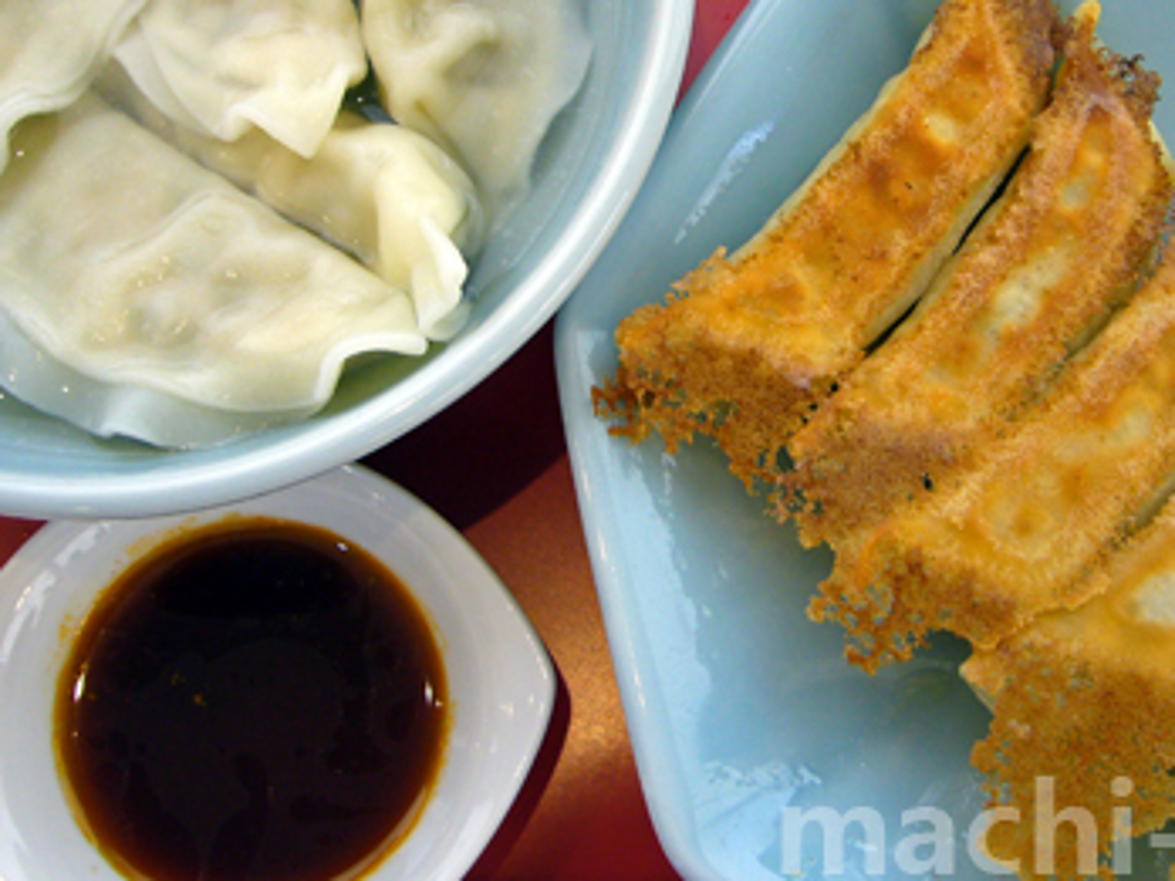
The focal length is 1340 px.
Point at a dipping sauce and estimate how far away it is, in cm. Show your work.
Location: (251, 717)
Endpoints: (123, 872), (379, 565)
Apparent size = √((379 − 123)² + (872 − 565)²) = 400 px
Real size ≈ 6.4 cm
Depth = focal length × real size / apparent size = 1340 × 6.4 / 400 = 21.4 cm
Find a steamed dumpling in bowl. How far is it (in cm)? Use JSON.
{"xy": [150, 291], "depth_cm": 18.9}
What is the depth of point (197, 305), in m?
0.189
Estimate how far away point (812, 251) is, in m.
0.193
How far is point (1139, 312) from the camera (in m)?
0.192
